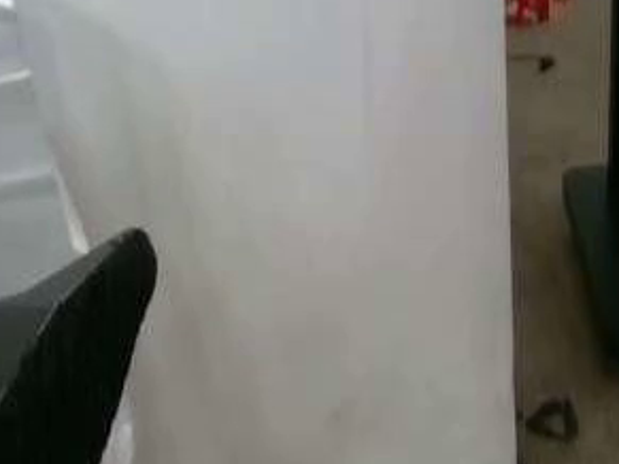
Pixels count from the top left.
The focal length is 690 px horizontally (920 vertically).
Of the spot at (324,356) and the spot at (154,7), the one nearer the lens is the spot at (154,7).
Between the spot at (201,307) and the spot at (324,356), the distance is 4.4 inches.
Measured from the camera, the spot at (188,109) is 21.0 inches away.
Taking depth into account, the spot at (254,141) and the spot at (154,7) are 4.1 inches apart.
